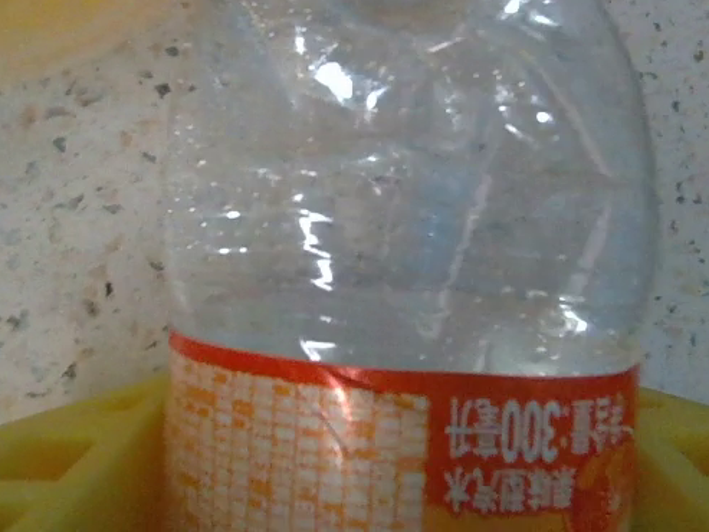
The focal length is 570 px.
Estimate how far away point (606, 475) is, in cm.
6.2
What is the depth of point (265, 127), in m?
0.090
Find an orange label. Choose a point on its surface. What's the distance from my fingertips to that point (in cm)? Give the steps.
Where the fingertips would meet: at (374, 401), depth: about 9.3 cm
Orange label: at (282, 445), depth: about 6.0 cm
Forward = object depth - fingertip depth = 6.0 - 9.3 = -3.3 cm
Right of the fingertips: about -1.0 cm
Down from the fingertips: about -0.8 cm
Straight-line distance = sqrt(forward^2 + right^2 + down^2) = sqrt((-3.3)^2 + (-1.0)^2 + (-0.8)^2) = 3.5 cm
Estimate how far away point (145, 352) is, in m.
0.093
